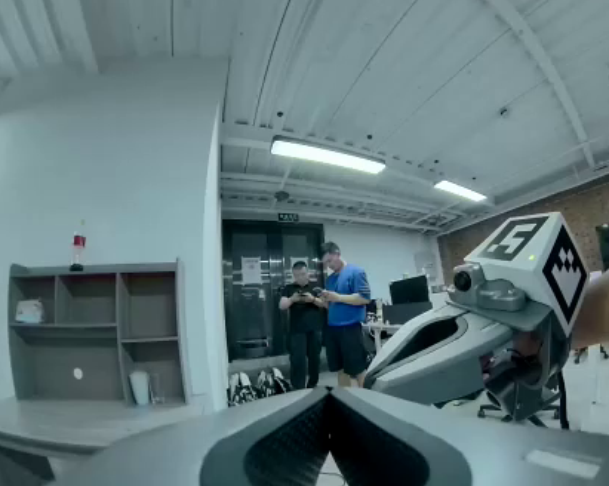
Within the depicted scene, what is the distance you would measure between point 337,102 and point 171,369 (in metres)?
2.433

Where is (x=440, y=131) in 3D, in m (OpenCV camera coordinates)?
(1.569, -1.396, 2.298)

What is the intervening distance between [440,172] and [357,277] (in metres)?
2.510

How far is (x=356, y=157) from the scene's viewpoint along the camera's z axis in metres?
2.156

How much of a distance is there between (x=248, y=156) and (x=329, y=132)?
3.330ft

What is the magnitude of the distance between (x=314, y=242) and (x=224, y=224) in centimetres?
167.9

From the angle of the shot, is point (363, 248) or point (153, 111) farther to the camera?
point (363, 248)

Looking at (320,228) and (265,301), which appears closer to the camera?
(265,301)

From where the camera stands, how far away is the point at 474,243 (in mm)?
4181

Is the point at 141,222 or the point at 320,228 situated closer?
the point at 141,222

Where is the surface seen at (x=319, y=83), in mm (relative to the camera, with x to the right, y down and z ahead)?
(102, -1424, 1825)

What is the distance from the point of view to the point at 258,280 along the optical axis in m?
3.777

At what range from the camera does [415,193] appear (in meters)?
3.729

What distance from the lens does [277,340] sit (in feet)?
11.534

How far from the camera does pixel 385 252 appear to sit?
4.516 m

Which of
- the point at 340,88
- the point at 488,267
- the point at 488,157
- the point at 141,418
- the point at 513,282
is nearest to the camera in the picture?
the point at 513,282

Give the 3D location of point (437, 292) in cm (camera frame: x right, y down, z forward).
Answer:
(146.2, 51.3, 214.1)

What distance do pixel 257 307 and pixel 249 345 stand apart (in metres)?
0.656

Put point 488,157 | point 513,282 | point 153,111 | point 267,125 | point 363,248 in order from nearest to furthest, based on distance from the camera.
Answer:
point 513,282, point 153,111, point 267,125, point 488,157, point 363,248

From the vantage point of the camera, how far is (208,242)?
1267 mm

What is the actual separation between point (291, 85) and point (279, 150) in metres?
0.593

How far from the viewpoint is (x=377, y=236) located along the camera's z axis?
15.010 ft

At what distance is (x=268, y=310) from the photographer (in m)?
3.651
